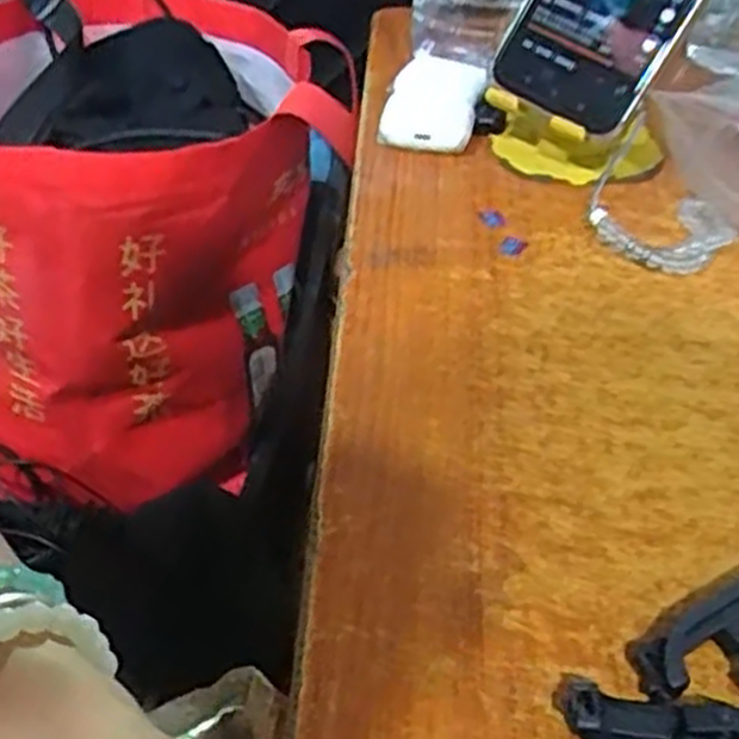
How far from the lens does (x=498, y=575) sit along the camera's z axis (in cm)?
30.2

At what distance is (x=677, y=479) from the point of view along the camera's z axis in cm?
34.0

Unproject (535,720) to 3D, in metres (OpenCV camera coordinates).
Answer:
(0.048, 0.102, 0.265)

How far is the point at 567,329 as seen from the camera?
40.2 cm

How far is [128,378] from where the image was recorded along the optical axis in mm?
622

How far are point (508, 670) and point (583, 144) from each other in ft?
1.01

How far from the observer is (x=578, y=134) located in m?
0.47

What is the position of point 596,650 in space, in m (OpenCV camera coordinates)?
(0.070, 0.086, 0.282)

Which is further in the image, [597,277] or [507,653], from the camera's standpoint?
[597,277]

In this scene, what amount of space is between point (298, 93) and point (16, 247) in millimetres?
212

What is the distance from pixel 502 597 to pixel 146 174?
0.35 meters

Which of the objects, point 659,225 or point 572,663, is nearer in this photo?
point 572,663

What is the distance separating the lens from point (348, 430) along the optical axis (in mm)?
348

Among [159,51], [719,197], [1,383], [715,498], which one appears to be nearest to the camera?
[715,498]

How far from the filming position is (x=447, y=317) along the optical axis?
1.320 feet

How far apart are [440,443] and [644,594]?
0.295 ft

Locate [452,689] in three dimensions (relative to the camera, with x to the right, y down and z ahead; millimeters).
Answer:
(25, 95, 270)

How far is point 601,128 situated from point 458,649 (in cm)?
30.2

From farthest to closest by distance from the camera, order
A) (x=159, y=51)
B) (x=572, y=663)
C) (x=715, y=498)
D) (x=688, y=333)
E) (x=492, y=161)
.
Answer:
(x=159, y=51) > (x=492, y=161) > (x=688, y=333) > (x=715, y=498) > (x=572, y=663)

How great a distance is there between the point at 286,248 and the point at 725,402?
1.379 feet

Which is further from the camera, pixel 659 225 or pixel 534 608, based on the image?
pixel 659 225

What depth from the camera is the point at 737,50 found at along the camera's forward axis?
61.9 centimetres

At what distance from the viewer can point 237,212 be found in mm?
654
